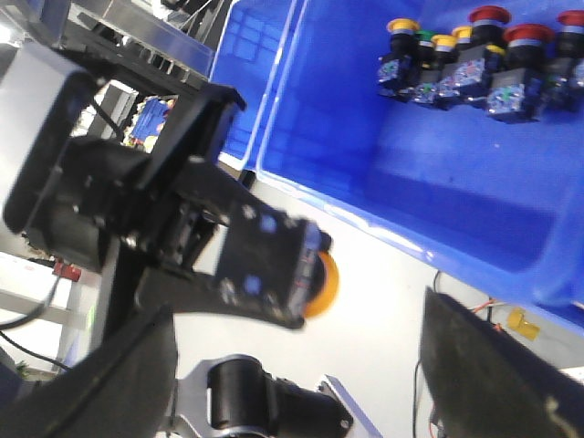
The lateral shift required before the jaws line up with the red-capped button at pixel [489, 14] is 0.181 m to the right.
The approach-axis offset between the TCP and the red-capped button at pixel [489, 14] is 0.362 m.
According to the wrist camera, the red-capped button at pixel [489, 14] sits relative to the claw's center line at 0.092 m up.
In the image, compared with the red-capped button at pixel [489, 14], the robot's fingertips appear lower.
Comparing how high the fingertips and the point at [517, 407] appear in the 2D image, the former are higher.
